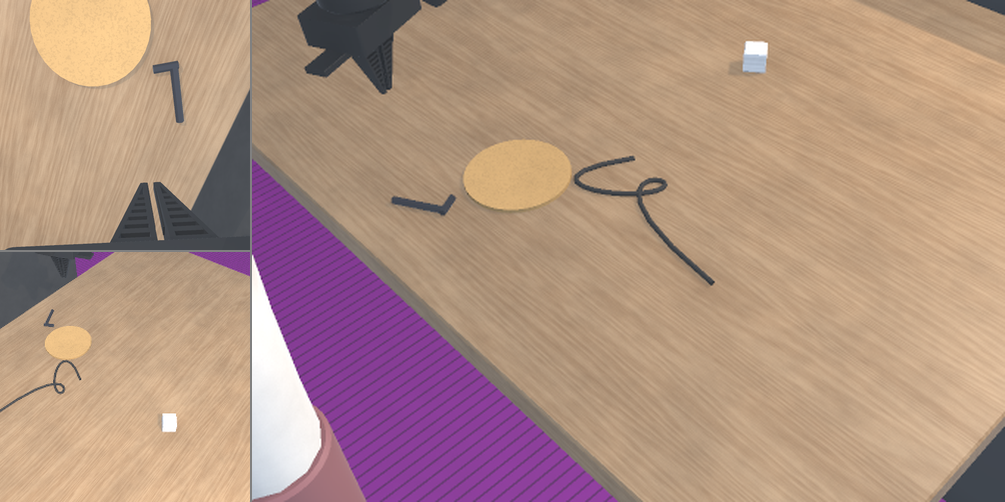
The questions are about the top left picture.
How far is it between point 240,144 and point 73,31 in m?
0.67

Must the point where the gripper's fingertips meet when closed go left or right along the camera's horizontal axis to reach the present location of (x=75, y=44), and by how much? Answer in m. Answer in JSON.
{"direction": "left", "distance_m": 0.056}

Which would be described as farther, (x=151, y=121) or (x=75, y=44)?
(x=151, y=121)

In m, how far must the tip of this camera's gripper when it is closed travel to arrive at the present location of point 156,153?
0.10

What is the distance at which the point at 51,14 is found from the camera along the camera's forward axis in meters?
0.18

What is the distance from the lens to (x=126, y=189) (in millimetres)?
225

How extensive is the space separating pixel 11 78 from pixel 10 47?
0.03 meters

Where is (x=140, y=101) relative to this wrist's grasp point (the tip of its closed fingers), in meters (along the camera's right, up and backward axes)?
(0.001, 0.055, -0.084)

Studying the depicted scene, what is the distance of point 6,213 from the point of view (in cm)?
23.3

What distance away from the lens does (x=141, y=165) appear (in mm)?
217

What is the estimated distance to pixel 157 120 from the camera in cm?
20.5

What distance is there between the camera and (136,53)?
0.18 metres

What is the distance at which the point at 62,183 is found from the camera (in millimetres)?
223

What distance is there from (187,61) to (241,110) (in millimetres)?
654

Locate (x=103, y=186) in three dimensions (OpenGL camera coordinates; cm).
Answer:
(-2.3, -6.4, -22.4)

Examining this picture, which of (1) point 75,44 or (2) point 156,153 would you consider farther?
(2) point 156,153

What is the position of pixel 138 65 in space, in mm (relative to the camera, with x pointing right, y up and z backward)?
(12, 53, -191)

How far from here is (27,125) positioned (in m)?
0.21

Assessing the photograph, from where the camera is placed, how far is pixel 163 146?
0.695 ft

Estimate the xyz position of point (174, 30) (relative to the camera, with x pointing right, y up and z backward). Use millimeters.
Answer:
(42, 80, -183)

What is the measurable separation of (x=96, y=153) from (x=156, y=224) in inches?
4.11

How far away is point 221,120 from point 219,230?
0.60 metres

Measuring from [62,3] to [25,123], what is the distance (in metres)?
0.11
